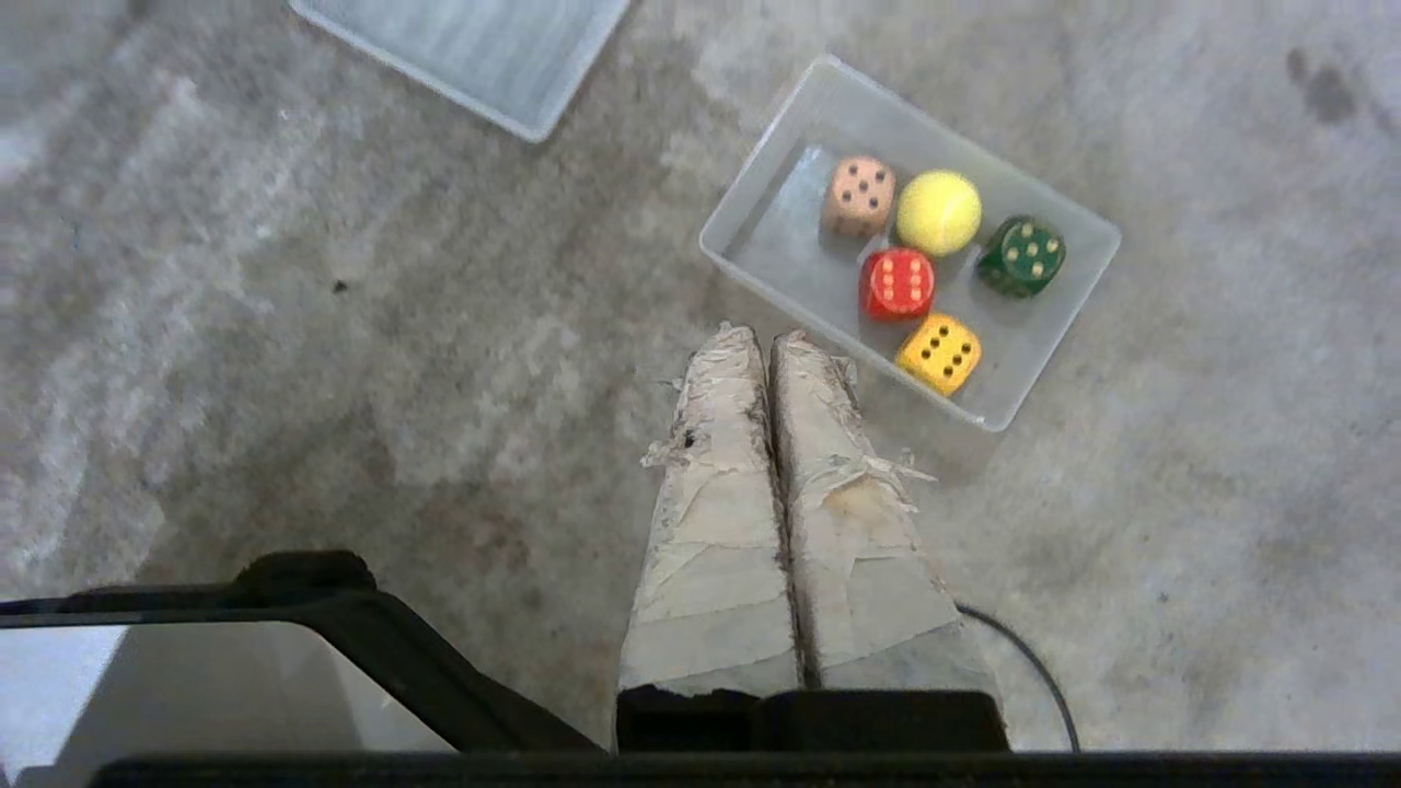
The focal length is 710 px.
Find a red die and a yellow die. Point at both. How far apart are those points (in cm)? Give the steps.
Red die: pixel (899, 285), depth ≈ 52.9 cm
Yellow die: pixel (939, 351), depth ≈ 52.2 cm
Offset in the image plane ≈ 5.8 cm
Depth offset = 52.9 - 52.2 = 0.7 cm
Distance = sqrt(offset in the image plane^2 + depth offset^2) = sqrt(5.8^2 + 0.7^2) = 5.8 cm
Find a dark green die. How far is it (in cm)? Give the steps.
Position in the image: (1021, 256)
Edges: (996, 290), (1047, 226)
Span in the image = sqrt((1047 - 996)^2 + (290 - 226)^2) = 82 px
Real span ≈ 5.8 cm
Distance = focal length * real span / span in the image = 710 * 5.8 / 82 = 50.2 cm
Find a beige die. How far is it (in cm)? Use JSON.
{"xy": [857, 195], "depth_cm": 53.5}
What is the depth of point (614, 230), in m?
0.595
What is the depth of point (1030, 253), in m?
0.523
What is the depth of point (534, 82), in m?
0.606
